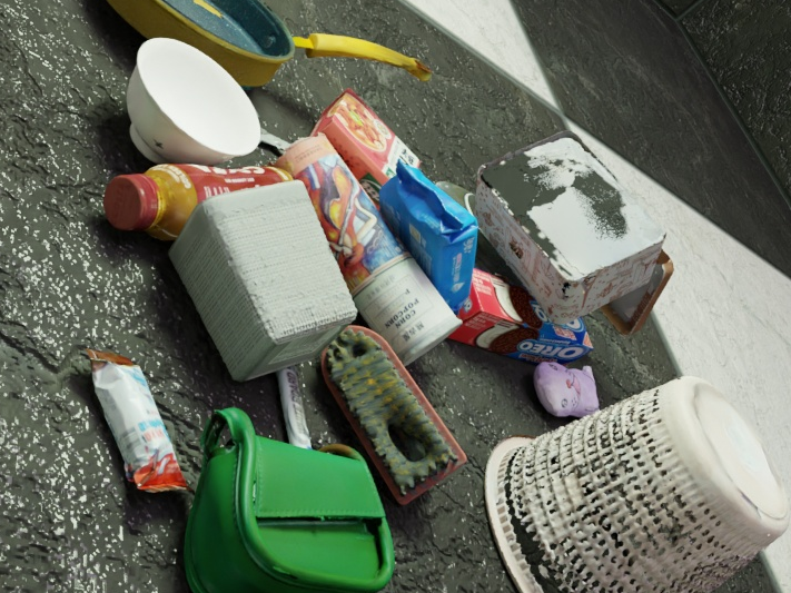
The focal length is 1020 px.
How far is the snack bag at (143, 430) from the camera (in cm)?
62.9
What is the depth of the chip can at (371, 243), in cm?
91.0
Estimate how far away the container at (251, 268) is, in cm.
74.5
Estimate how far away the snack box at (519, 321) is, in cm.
107.2
